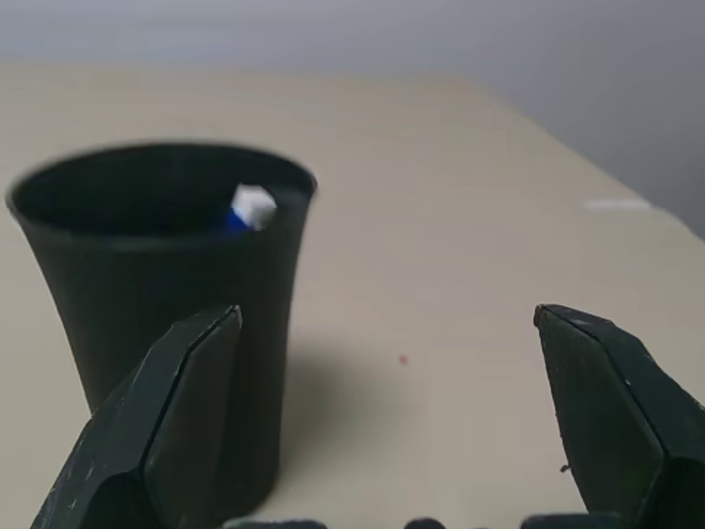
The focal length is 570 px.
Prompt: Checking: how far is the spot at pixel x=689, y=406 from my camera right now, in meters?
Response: 0.087 m

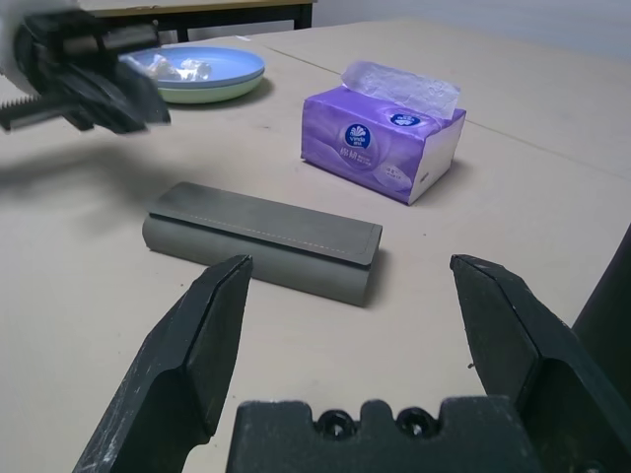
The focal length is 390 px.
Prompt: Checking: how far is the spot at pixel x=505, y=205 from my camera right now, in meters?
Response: 0.342 m

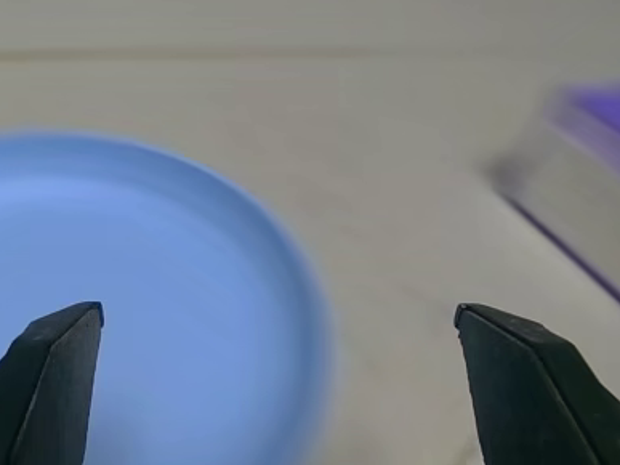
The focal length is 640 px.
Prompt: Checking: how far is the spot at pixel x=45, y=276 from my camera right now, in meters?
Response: 0.233 m

